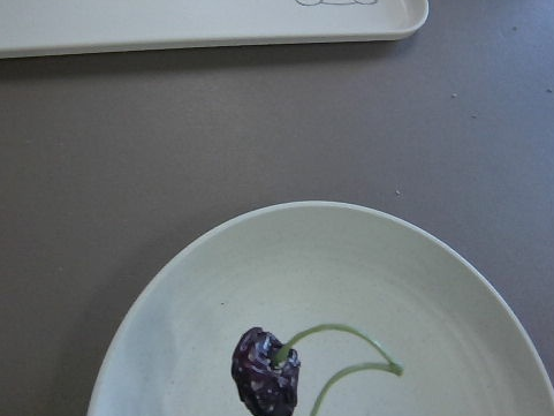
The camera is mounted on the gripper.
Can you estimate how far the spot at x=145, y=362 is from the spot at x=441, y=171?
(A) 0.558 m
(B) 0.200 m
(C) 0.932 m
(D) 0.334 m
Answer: B
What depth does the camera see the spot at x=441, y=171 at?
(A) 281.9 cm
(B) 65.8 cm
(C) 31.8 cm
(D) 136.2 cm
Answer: C
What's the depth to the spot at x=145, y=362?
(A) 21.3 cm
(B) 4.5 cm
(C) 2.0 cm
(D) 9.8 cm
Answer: A
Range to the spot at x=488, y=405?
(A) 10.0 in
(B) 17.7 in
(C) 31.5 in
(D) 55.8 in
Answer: A
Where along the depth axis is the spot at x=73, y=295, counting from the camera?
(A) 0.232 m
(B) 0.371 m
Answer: A
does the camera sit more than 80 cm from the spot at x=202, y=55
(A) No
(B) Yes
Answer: A
